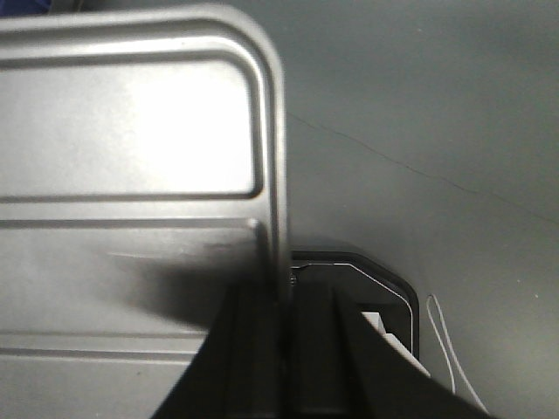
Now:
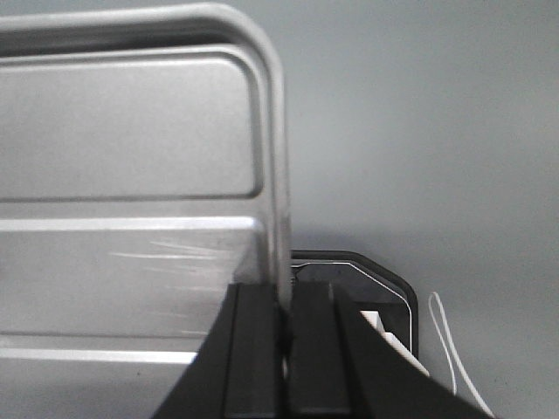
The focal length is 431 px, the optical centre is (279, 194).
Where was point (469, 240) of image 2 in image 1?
[468, 241]
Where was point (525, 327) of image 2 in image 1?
[523, 329]
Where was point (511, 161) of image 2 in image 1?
[510, 162]
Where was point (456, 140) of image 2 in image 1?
[456, 142]
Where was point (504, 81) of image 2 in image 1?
[504, 83]
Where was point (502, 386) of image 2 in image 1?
[500, 387]
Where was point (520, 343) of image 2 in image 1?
[518, 345]
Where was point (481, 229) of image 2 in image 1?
[480, 230]
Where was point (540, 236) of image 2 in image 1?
[539, 238]
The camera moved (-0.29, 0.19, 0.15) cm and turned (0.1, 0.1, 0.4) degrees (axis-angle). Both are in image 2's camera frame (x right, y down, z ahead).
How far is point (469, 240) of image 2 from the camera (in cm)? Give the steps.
In image 1: (468, 241)
Lens distortion: small
Corrected for the turn = (468, 241) rotated by (-0.1, -0.1, -0.4) degrees = (467, 240)
Disparity in x = 467 - 469 = -2 px, too small to triangulate
Depth: about 87.6 cm
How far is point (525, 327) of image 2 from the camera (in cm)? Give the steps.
In image 1: (523, 329)
Lens distortion: small
Corrected for the turn = (523, 329) rotated by (-0.1, -0.1, -0.4) degrees = (523, 328)
Disparity in x = 523 - 525 = -2 px, too small to triangulate
Depth: about 91.3 cm
